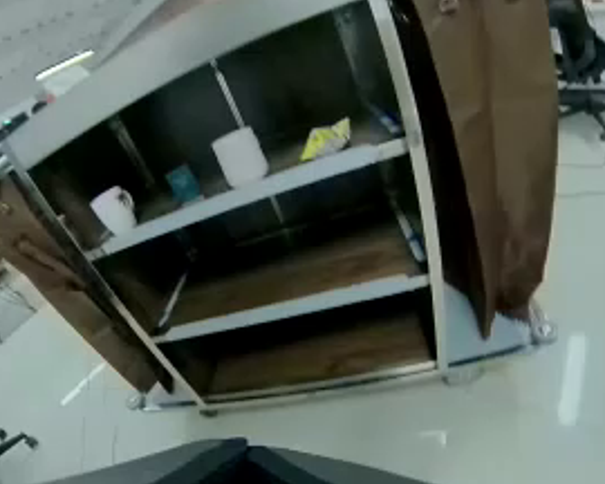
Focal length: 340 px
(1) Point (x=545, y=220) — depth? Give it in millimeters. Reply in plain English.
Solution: Point (x=545, y=220) appears at a camera distance of 672 millimeters.
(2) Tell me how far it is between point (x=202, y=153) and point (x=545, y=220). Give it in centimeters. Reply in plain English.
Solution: Measured in 3D, the distance from point (x=202, y=153) to point (x=545, y=220) is 92.6 centimeters.
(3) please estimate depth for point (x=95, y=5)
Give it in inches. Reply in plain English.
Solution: The range from the camera to point (x=95, y=5) is 147.8 inches.
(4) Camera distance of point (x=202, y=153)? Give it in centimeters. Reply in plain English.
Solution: The estimated depth of point (x=202, y=153) from the camera is 101.0 centimeters.
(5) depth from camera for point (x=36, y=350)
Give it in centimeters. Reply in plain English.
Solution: In camera coordinates, point (x=36, y=350) has a depth of 193.3 centimeters.
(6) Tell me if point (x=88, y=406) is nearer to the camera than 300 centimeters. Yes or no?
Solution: yes
